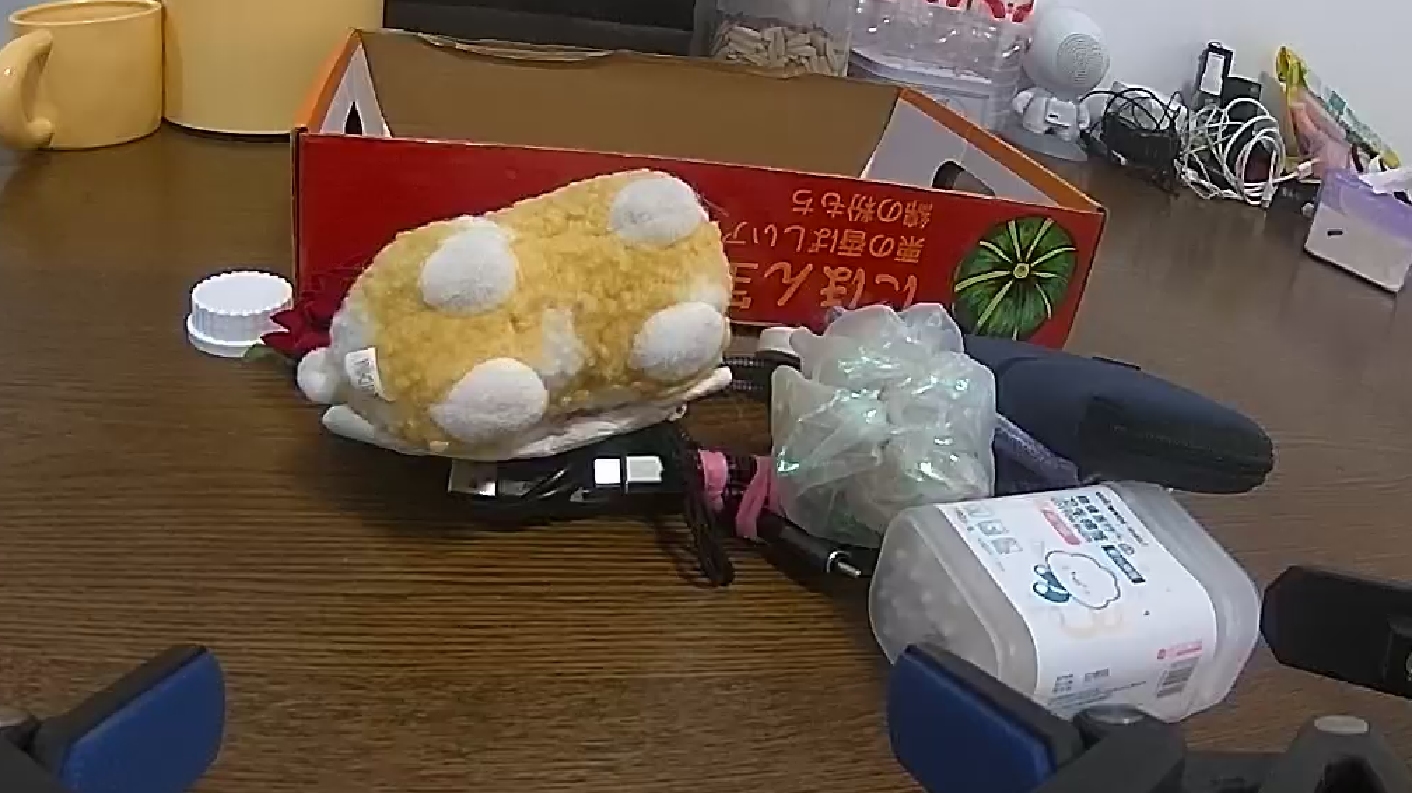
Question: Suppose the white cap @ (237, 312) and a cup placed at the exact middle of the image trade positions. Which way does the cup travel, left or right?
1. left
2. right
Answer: 1

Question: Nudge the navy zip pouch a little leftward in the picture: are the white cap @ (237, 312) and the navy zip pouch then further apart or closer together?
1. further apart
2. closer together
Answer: 2

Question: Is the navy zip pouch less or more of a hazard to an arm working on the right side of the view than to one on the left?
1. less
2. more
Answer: 2

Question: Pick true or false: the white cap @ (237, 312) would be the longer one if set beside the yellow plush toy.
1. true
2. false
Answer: 2

